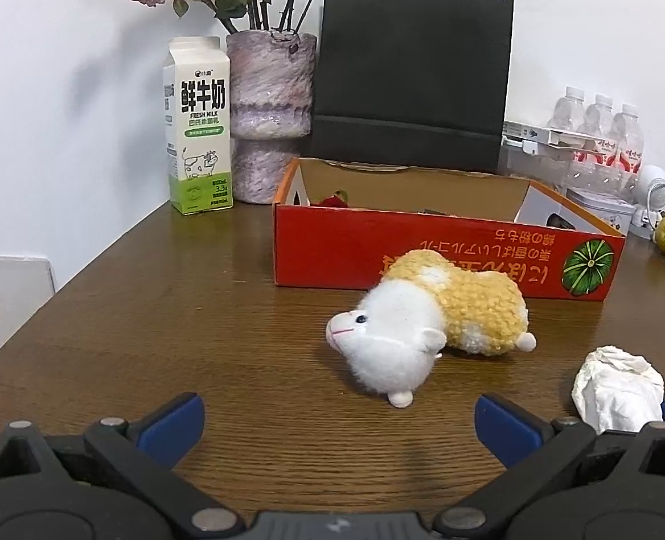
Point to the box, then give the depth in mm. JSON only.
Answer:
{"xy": [333, 246], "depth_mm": 336}

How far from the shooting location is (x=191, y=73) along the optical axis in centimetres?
45.8

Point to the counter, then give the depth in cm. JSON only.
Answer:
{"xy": [183, 322], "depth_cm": 29.9}

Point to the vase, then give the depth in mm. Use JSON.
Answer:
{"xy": [271, 104], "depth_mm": 510}

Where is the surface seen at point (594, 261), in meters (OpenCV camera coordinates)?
(0.243, -0.011, 0.343)

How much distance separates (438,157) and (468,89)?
10.4 centimetres

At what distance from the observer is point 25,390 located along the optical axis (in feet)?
0.688

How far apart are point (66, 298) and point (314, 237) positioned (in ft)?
0.734

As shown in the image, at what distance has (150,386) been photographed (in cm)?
23.1

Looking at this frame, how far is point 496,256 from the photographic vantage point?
34.1 cm

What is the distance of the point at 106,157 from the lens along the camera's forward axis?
2.183 ft

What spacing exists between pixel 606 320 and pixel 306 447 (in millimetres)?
299

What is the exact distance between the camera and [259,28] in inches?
18.83

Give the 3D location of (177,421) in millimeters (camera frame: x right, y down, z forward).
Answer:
(-47, 45, 117)

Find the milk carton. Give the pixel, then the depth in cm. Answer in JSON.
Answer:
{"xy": [198, 128], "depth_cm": 49.2}

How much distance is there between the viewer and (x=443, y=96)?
1.684 feet

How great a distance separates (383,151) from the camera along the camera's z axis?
54.5cm

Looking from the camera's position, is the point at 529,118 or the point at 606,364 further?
the point at 529,118

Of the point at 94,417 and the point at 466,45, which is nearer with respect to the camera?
the point at 94,417

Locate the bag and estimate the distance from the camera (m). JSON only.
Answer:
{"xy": [411, 82], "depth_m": 0.511}

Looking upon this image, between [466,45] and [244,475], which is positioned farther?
[466,45]

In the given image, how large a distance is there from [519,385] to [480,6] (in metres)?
0.474
